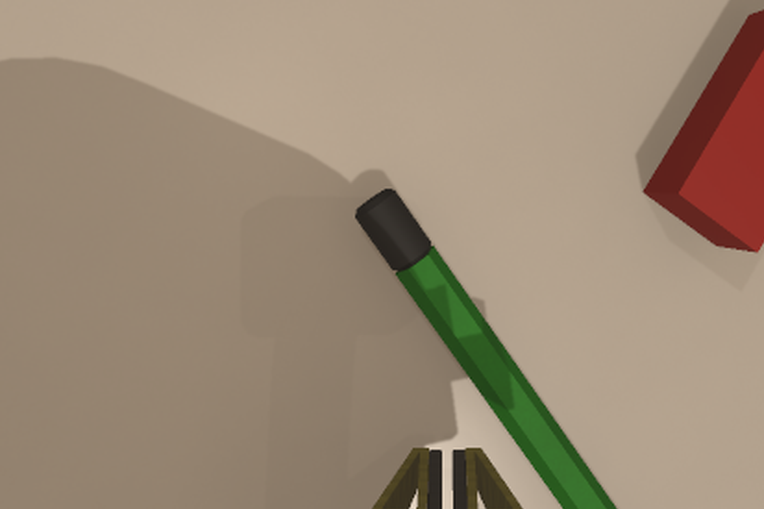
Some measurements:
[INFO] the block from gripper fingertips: 3.5 in
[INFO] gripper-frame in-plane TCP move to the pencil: Right 0.6 in; up 0.2 in
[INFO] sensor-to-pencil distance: 4.9 in
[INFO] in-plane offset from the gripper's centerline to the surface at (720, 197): Right 2.1 in; up 1.7 in
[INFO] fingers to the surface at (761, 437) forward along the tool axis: 0.9 in
